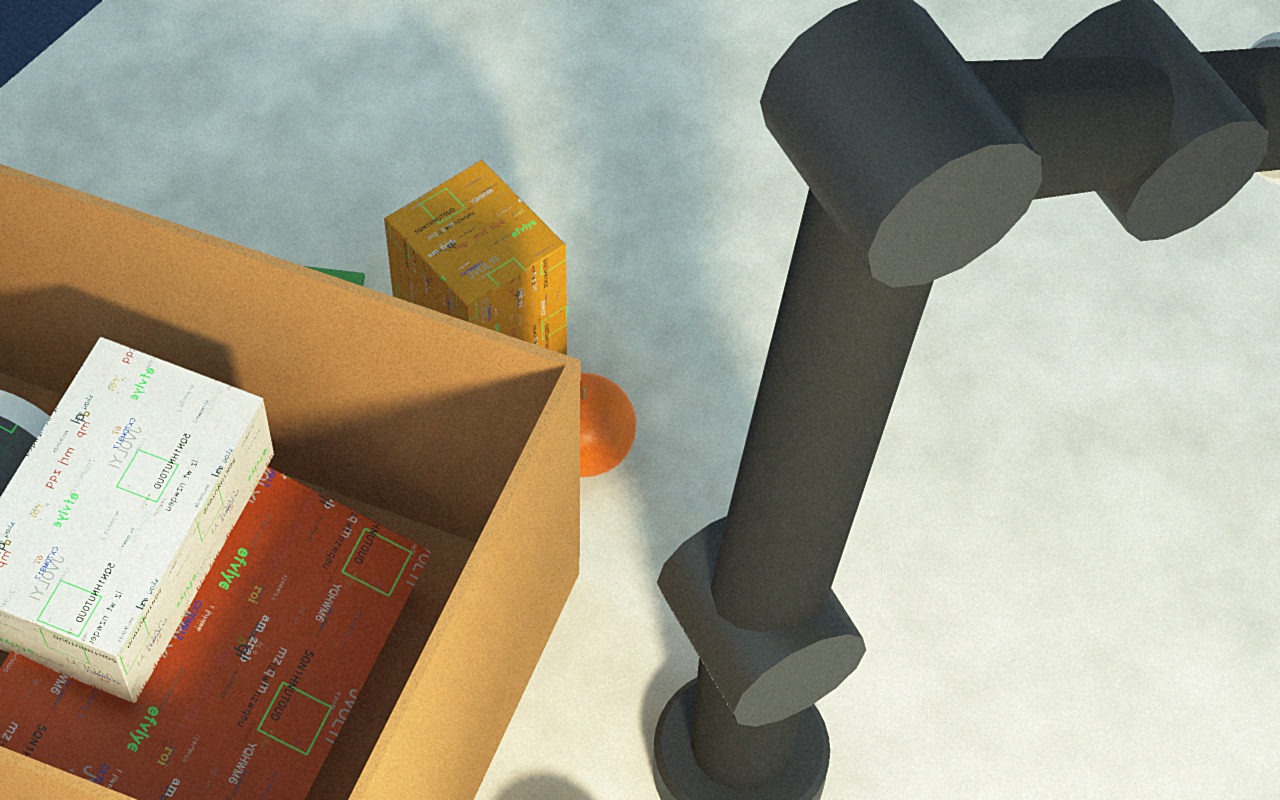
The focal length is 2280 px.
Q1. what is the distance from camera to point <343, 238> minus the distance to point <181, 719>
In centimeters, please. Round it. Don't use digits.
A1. twenty-seven centimetres

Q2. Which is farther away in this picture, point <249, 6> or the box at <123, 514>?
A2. point <249, 6>

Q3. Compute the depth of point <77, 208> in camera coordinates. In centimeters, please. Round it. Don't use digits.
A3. one hundred twenty-one centimetres

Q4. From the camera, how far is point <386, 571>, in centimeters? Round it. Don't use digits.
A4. one hundred twenty-six centimetres

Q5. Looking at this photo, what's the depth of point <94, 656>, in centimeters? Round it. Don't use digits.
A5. one hundred fourteen centimetres

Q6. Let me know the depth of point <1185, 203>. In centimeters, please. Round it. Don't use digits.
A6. one hundred centimetres

